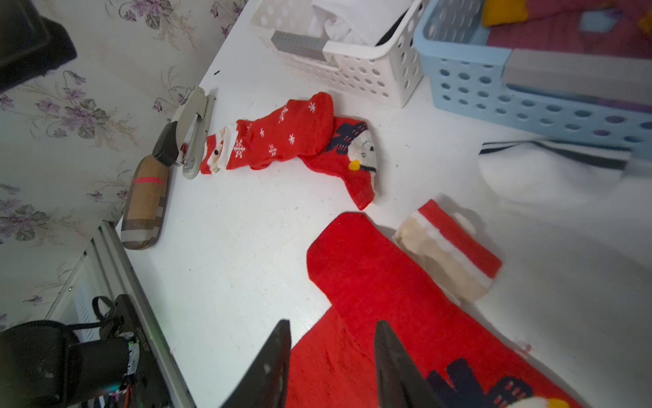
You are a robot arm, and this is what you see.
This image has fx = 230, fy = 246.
Guess how far the spot at <183, 343> is from the lens. I need it in inches.
Answer:
11.8 inches
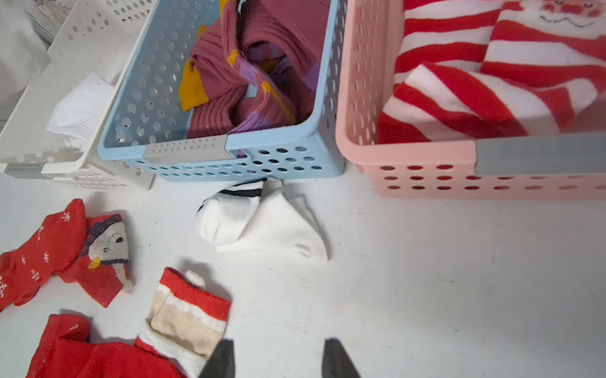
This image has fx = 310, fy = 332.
Guess how far the spot at <270, 38> is from the lens. I need it in inches.
Answer:
10.2 inches
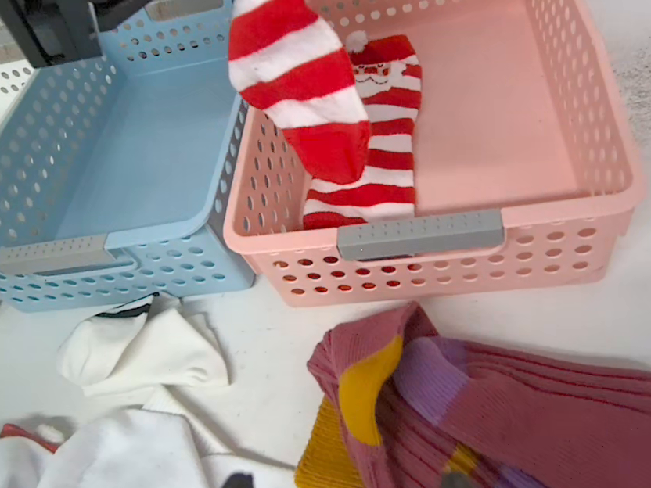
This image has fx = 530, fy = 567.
Guess how far the spot at <558, 47> is from the lens. I need it in inches.
Answer:
14.0 inches
